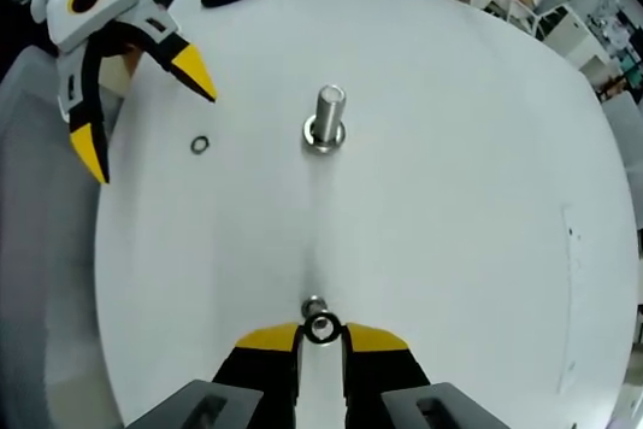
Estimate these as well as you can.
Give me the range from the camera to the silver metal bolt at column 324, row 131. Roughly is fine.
190 mm
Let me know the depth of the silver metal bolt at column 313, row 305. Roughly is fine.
188 mm
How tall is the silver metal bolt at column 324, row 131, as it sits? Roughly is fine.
68 mm
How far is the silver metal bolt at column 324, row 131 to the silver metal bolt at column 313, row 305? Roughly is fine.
134 mm
